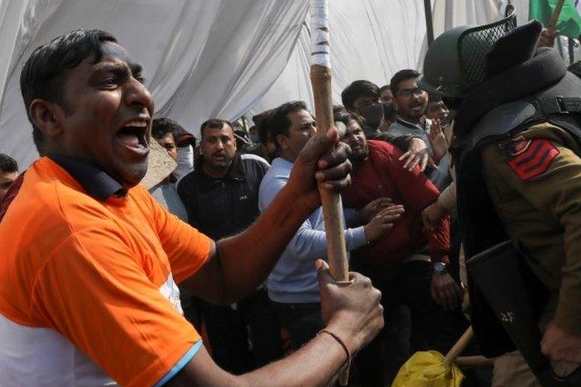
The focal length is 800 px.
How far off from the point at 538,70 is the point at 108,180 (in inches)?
65.4

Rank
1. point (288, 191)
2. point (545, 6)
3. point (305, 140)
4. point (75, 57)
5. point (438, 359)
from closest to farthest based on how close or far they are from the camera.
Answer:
point (75, 57) < point (288, 191) < point (438, 359) < point (305, 140) < point (545, 6)

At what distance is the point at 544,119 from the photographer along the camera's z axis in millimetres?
2629

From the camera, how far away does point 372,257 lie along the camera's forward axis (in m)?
4.32

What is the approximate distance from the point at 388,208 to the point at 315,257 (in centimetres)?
44

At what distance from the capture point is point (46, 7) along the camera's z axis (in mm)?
3941

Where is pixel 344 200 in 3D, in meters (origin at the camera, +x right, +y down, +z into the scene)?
(0.30, 0.04, 4.43)

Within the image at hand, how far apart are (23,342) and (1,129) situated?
9.34ft

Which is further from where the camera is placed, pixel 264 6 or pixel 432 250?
pixel 264 6

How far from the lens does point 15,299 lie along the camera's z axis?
143 centimetres

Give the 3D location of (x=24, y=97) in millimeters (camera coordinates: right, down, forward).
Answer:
(-580, -209, 1712)

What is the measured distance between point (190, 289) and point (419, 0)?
15.2 meters

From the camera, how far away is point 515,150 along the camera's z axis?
2.59 meters

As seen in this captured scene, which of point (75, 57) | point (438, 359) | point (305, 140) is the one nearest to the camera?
point (75, 57)

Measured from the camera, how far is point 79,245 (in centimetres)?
135

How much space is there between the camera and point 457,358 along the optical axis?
3.24 m

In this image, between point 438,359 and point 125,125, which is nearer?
point 125,125

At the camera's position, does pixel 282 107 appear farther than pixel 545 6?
No

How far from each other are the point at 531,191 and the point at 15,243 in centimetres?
172

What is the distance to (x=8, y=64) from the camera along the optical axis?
354cm

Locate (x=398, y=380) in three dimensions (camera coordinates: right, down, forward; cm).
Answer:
(40, 70, 300)

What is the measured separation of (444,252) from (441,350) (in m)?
0.55

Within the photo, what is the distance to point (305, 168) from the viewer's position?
207 cm
